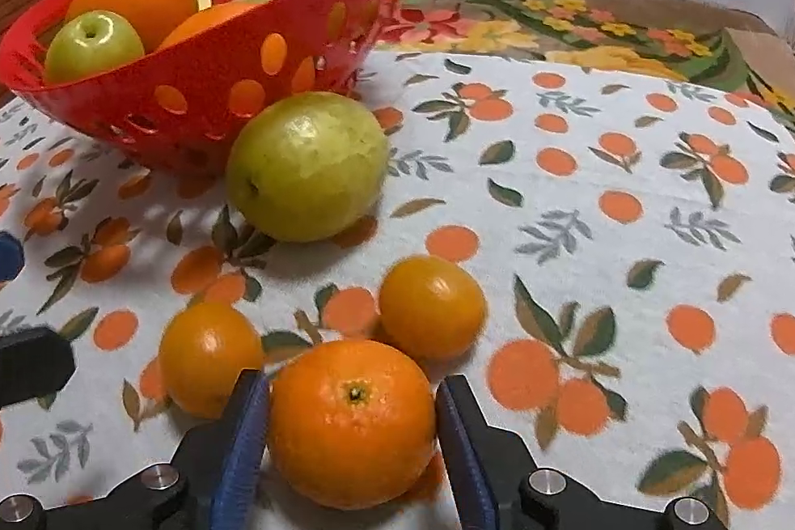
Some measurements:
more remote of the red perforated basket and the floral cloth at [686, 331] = the red perforated basket
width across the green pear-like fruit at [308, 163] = 63 millimeters
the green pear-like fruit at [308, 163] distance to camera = 173 millimeters
